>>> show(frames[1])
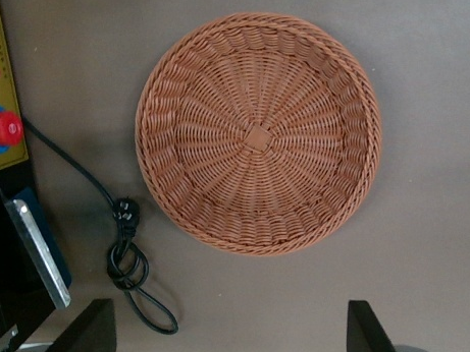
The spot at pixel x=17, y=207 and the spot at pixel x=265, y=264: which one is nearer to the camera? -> spot at pixel x=17, y=207
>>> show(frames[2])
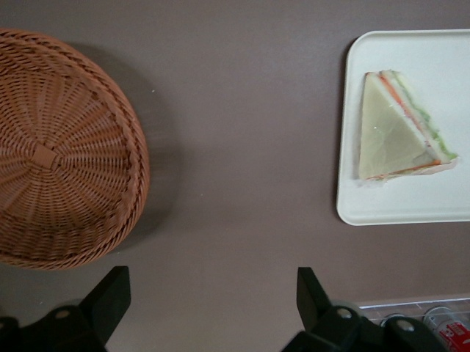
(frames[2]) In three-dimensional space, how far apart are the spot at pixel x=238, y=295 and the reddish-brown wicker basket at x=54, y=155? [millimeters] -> 339
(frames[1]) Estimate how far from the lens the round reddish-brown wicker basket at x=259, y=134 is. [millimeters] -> 503
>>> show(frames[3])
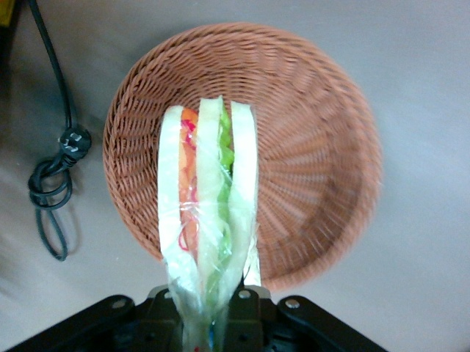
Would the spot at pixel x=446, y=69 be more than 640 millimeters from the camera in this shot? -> no
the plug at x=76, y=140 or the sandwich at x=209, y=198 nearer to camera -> sandwich
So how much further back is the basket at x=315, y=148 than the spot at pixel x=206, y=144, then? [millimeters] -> 181
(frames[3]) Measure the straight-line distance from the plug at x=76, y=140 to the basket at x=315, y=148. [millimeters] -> 289
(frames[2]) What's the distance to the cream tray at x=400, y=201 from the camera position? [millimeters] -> 425
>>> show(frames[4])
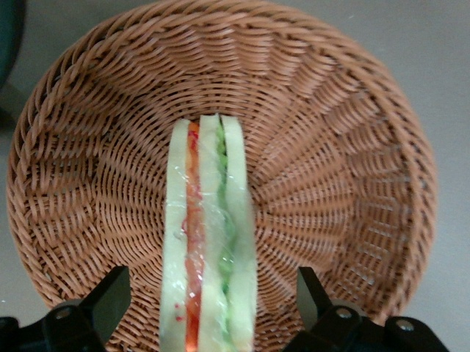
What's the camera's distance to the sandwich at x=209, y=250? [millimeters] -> 151
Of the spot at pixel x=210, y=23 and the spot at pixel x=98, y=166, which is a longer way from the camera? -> spot at pixel x=98, y=166
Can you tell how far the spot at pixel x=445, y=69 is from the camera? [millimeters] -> 212
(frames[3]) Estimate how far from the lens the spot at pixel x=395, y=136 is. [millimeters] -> 305
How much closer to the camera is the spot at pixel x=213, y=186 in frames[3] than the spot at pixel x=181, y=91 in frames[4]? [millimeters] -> 89
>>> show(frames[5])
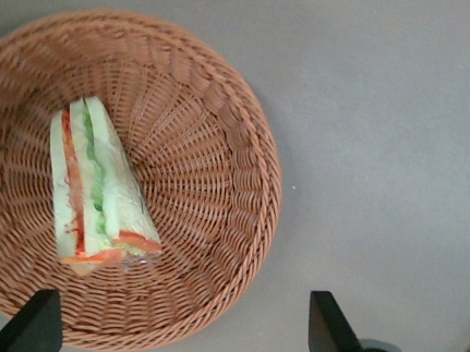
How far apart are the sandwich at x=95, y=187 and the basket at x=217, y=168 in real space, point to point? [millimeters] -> 120
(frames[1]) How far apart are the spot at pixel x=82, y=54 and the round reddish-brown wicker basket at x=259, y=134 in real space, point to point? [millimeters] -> 248
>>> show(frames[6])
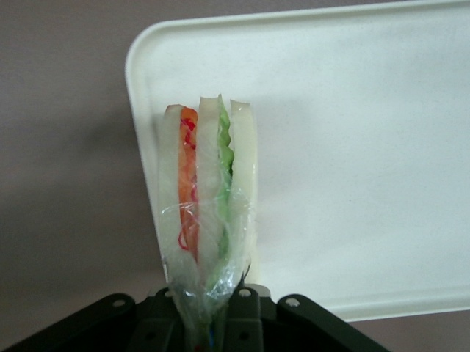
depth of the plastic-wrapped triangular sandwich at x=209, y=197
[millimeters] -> 126
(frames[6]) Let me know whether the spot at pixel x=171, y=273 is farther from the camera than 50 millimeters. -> yes
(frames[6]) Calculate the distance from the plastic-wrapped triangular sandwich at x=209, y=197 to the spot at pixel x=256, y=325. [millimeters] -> 56
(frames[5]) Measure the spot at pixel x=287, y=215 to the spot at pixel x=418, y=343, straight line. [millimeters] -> 192
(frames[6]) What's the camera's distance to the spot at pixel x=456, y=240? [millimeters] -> 262
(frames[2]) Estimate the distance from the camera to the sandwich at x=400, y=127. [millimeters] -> 326
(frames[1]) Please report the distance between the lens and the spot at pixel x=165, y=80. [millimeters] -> 471
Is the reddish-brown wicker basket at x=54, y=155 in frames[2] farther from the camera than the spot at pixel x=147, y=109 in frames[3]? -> yes
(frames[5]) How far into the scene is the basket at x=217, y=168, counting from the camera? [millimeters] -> 386
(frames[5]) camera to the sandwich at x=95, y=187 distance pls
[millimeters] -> 304
